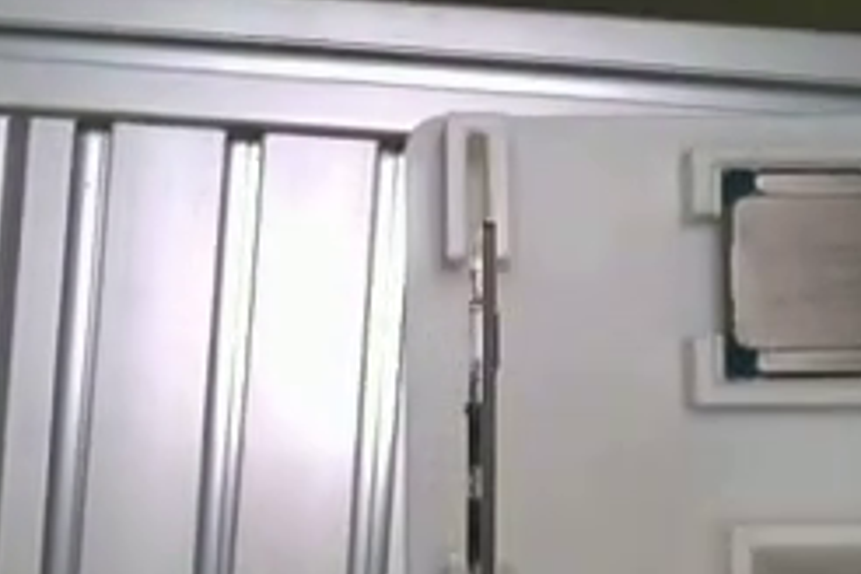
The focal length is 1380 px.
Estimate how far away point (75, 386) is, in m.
0.359
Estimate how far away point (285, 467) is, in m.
0.359
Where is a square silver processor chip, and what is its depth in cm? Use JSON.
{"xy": [817, 236], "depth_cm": 33.7}
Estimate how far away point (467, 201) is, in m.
0.331
